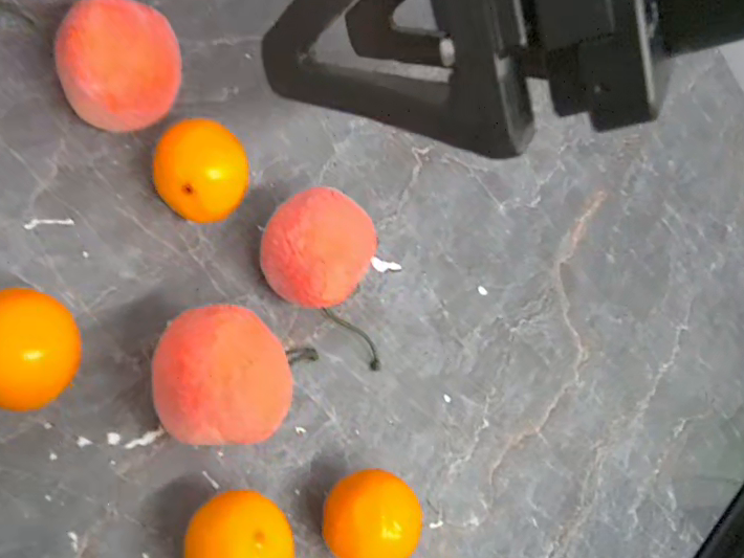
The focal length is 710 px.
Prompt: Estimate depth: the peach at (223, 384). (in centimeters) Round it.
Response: That's 21cm.

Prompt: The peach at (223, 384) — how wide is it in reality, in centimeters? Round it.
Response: Something like 4cm.

